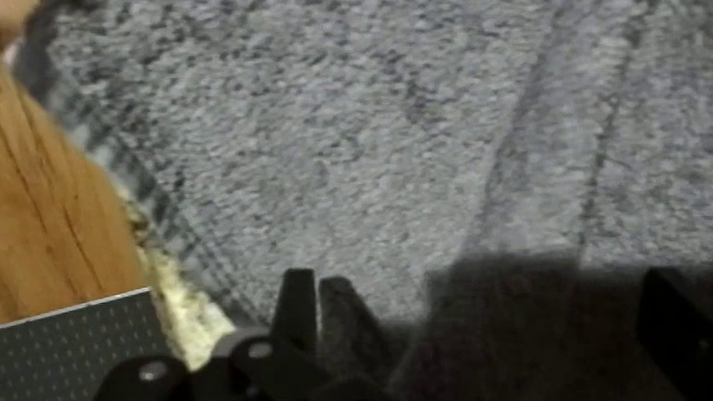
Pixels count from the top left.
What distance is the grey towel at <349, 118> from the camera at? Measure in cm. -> 17.8 cm
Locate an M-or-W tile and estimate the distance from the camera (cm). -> M-or-W tile not visible
